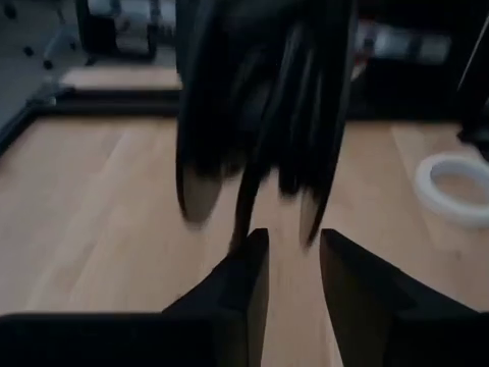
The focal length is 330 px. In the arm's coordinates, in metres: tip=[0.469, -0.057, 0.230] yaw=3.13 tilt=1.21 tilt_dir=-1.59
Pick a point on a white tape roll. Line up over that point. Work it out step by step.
White tape roll: pixel (465, 189)
Spot straight below the gripper: below the picture
Gap right in the picture ≈ 0.261 m
Gap up in the picture ≈ 0.258 m
Picture right, in the arm's axes = (cos(yaw), sin(yaw)) = (cos(3.13), sin(3.13)) = (-1.000, 0.012)
Picture up, in the arm's axes = (-sin(yaw), cos(yaw)) = (-0.012, -1.000)
Move = gap right × picture right + gap up × picture up = 0.261 × (-1.000, 0.012) + 0.258 × (-0.012, -1.000) = (-0.264, -0.255) m
Target = tip + move = (0.469, -0.057) + (-0.264, -0.255) = (0.205, -0.312) m
Distance to move = √((-0.264)² + (-0.255)²) = 0.367 m
Lined up to begin with (within 0.02 m)? 0.367 ≥ 0.02, so no
